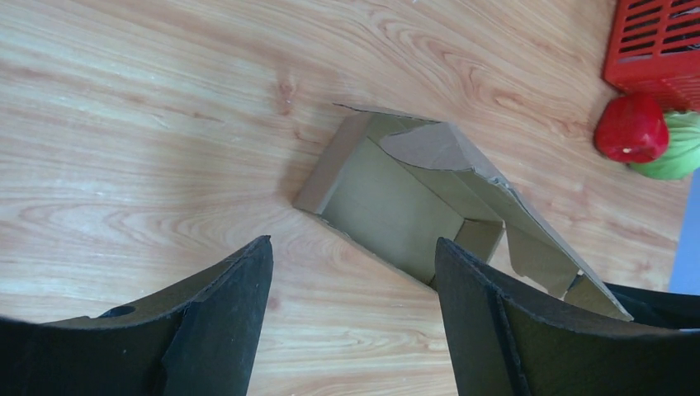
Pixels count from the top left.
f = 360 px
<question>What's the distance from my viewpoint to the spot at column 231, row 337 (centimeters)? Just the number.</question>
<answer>9.9</answer>
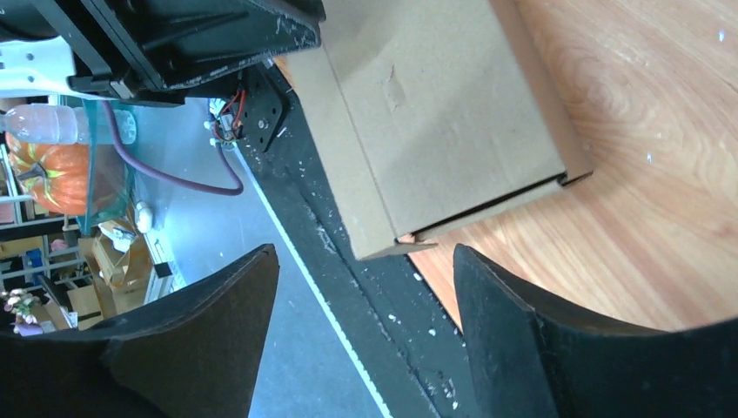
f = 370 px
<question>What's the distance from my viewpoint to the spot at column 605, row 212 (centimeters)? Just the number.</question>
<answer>19.4</answer>
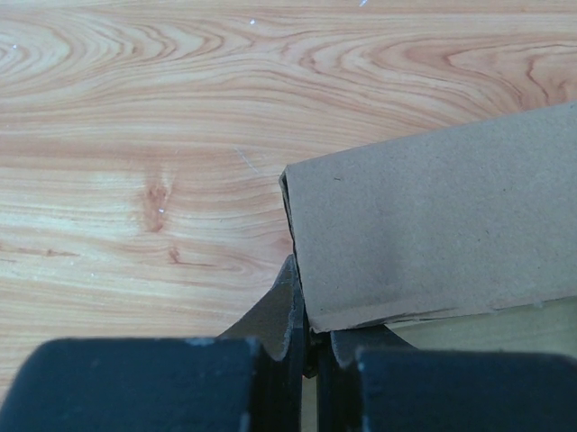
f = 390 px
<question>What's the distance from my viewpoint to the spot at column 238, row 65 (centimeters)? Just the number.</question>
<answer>22.4</answer>
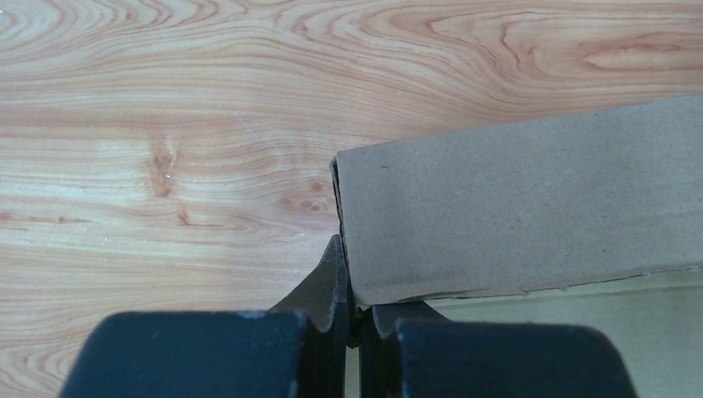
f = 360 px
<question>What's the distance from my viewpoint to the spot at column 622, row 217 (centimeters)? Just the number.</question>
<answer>9.2</answer>
